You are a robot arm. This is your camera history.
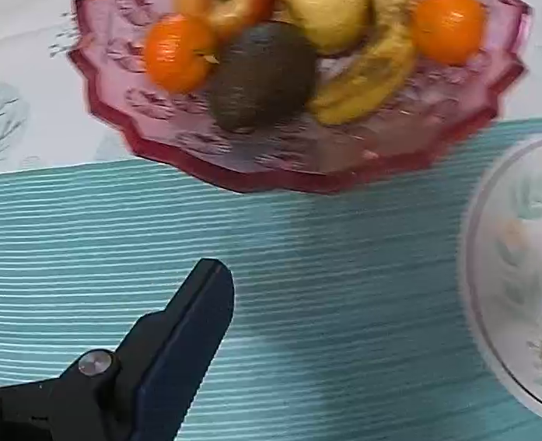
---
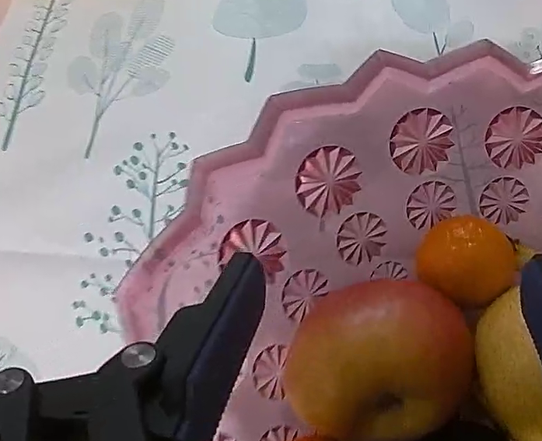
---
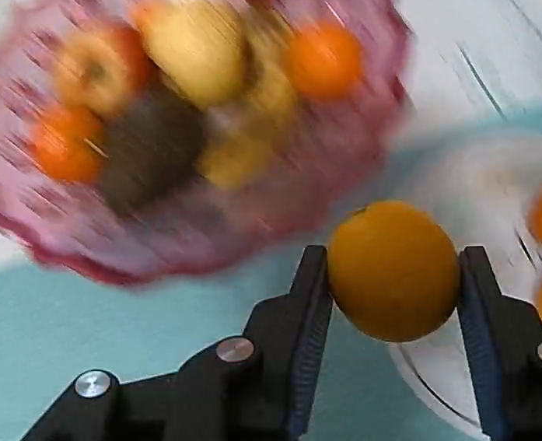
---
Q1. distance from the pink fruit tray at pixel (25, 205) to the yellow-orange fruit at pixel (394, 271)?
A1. 0.212 m

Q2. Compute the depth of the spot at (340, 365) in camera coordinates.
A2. 0.252 m

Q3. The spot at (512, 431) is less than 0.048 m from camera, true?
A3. No

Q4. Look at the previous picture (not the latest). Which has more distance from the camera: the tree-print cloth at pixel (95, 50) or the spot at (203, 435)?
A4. The tree-print cloth at pixel (95, 50)

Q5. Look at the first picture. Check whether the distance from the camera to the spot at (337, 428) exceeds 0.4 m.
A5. No

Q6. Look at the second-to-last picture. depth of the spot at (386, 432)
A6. 0.152 m

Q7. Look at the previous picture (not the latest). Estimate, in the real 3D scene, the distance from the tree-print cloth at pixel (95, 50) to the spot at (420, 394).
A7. 0.277 m

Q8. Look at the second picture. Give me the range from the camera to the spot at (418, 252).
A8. 0.184 m

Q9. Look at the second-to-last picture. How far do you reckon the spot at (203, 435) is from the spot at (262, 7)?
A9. 0.267 m

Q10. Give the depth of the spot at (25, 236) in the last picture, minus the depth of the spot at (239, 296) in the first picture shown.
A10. -0.038 m

